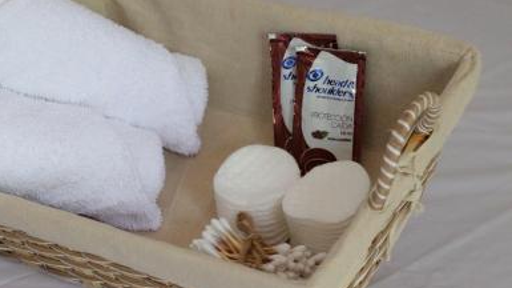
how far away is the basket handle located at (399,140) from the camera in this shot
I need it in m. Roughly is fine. 0.93 m
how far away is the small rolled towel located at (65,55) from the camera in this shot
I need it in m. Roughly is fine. 1.10 m
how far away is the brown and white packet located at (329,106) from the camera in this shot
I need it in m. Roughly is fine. 1.14 m
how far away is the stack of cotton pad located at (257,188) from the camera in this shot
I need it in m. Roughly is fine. 1.09 m
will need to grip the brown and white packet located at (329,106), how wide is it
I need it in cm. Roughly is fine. 5 cm
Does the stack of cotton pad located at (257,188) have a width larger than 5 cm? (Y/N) Y
